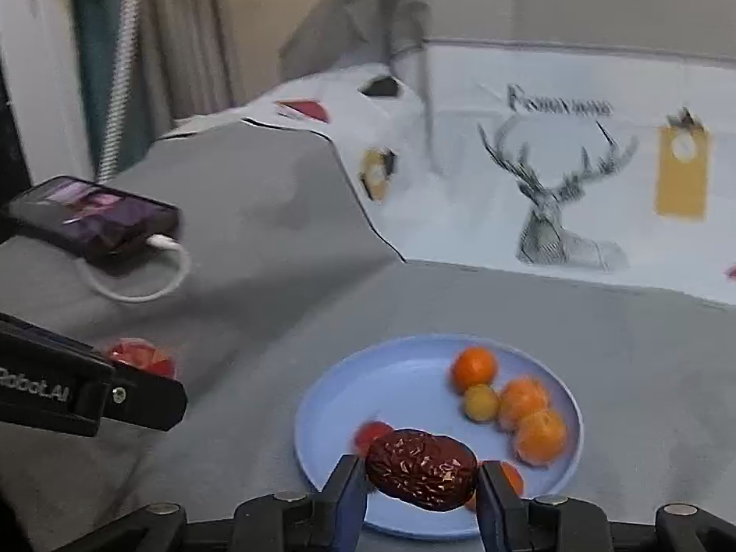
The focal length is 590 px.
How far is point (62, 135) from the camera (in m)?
0.946
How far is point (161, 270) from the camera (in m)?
0.372
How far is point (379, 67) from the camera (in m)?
0.756
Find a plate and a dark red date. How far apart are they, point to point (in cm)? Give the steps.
Plate: pixel (335, 407), depth ≈ 43.1 cm
Dark red date: pixel (421, 468), depth ≈ 13.9 cm
Gap in the image plane ≈ 6.9 cm
Depth gap = 43.1 − 13.9 = 29.2 cm
Straight-line distance = √(gap in the image plane² + depth gap²) = √(6.9² + 29.2²) = 30.0 cm
